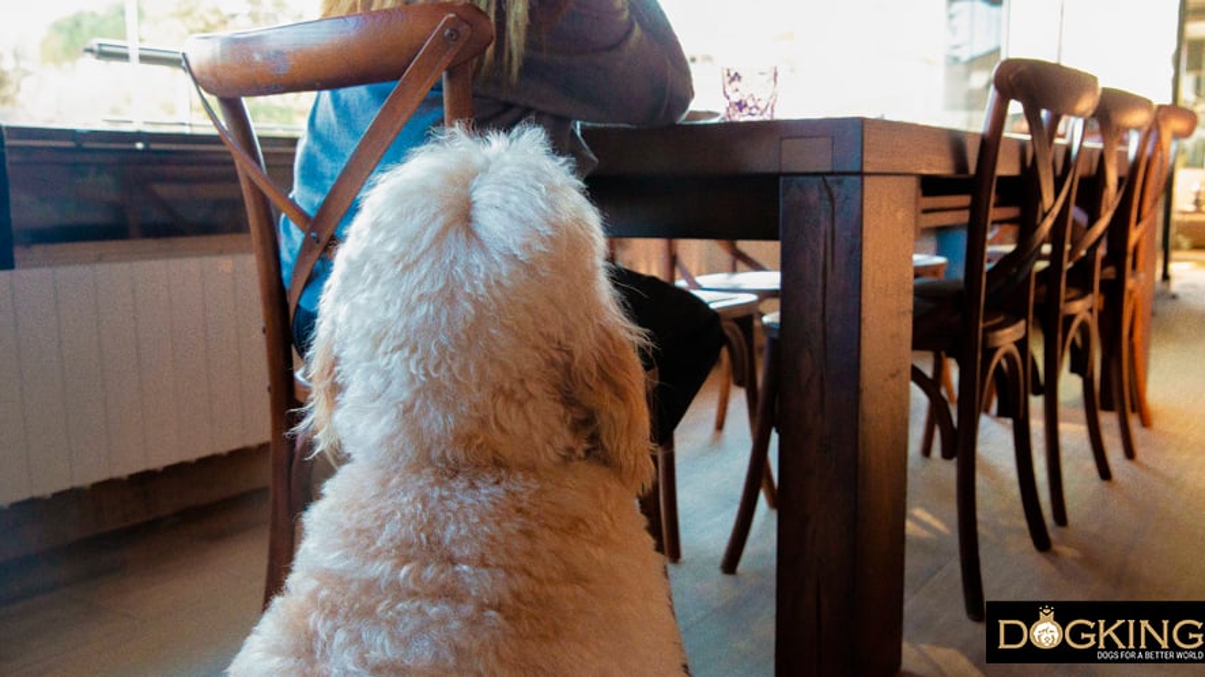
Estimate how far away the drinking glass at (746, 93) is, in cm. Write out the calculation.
Opposite edges: (721, 92), (778, 92)
Physical span ≈ 10.4 cm
Span in pixels = 778 - 721 = 57 px
Focal length ≈ 990 px
Depth = focal length · physical span / span in pixels = 990 · 10.4 / 57 = 180.6 cm
